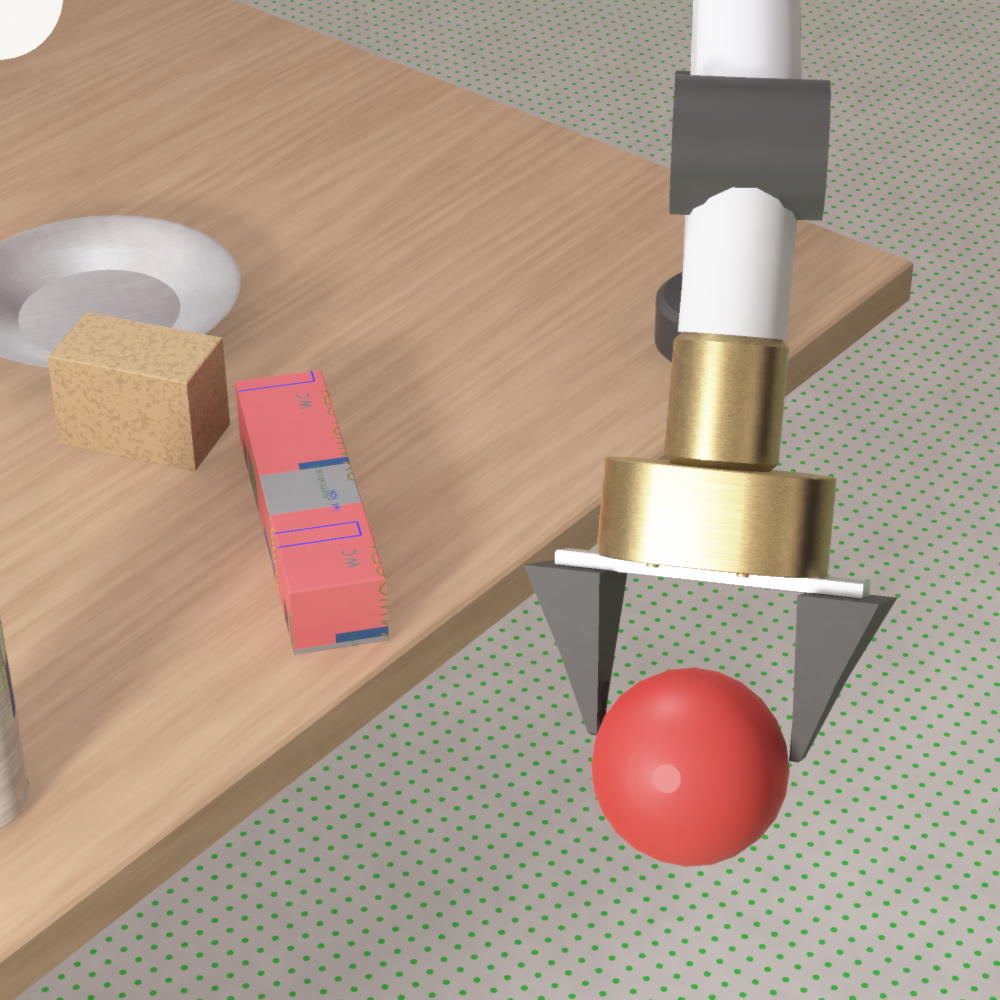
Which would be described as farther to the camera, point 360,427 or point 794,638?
point 794,638

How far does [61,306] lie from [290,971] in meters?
0.671

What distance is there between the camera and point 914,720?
7.023 feet

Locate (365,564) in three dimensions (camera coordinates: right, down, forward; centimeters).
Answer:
(-6.5, 3.1, 120.2)

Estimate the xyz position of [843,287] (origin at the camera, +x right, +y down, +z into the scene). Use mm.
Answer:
(205, -127, 1474)

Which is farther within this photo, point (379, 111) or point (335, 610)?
point (379, 111)

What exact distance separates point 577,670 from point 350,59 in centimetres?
87.3

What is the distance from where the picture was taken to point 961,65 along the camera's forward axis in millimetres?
3114

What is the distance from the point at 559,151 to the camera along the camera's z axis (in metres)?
1.608

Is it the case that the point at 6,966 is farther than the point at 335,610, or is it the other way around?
the point at 335,610

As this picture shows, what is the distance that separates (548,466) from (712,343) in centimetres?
43.5

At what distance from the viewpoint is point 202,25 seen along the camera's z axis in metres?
1.757

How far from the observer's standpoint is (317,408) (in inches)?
51.48

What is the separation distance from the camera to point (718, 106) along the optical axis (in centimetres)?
89.5

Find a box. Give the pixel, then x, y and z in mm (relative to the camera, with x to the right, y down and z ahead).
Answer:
[140, 391], at (-190, -57, 1309)

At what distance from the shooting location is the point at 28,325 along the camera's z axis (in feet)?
4.724

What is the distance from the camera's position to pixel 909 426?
2.490 metres

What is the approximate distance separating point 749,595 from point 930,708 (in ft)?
0.699
